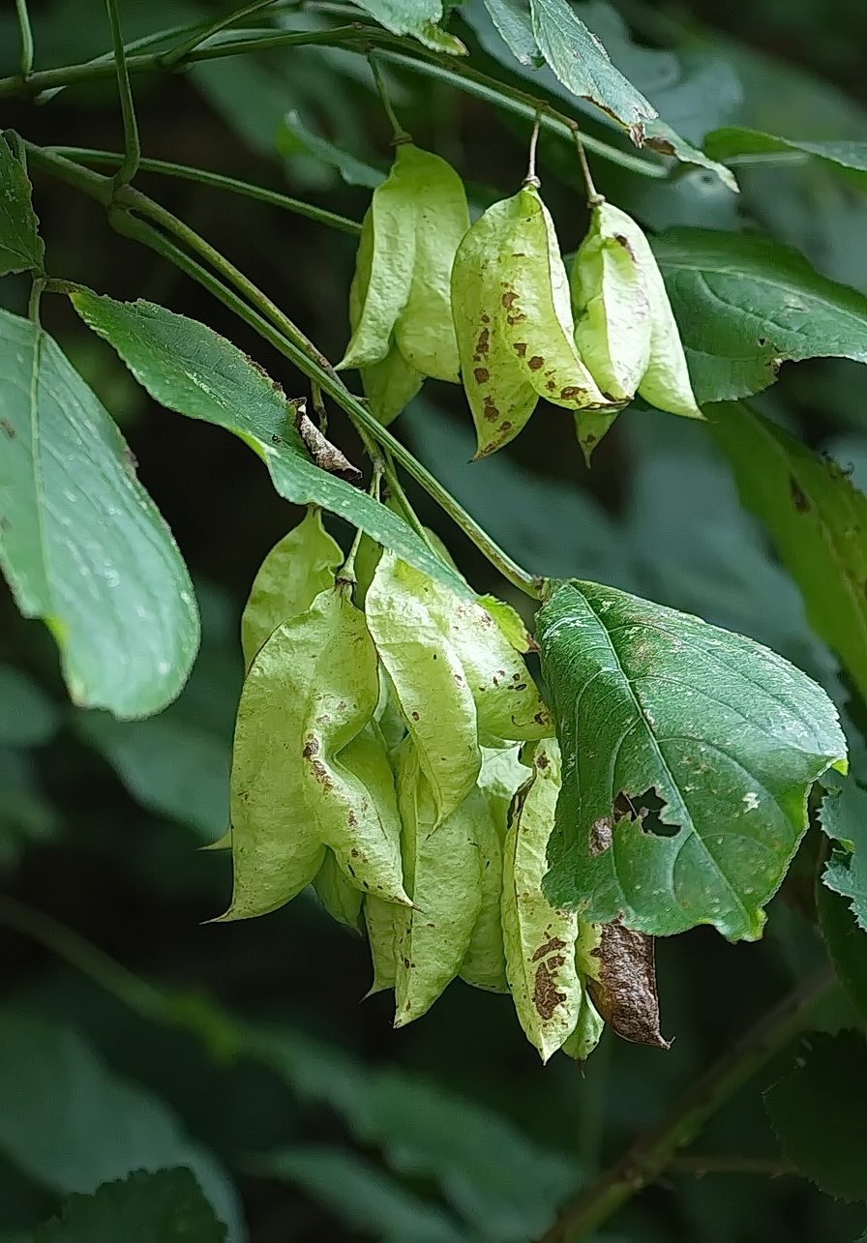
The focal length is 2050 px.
Query: camera to the green plant stem located at (271, 334) distance pls
(Unit: cm)
Result: about 33.4 cm
Query: What distance is there between the green leaf located at (244, 413) and the surface at (400, 222)? (Unit: cm)
Result: about 6.3 cm
Query: Range to the green leaf located at (244, 413)? (Unit: cm)
Result: about 31.2 cm
Query: If you stretched a string from the green plant stem located at (271, 334) straight to the seed pod located at (308, 763), how long would it be? (Unit: cm)
Result: about 7.4 cm
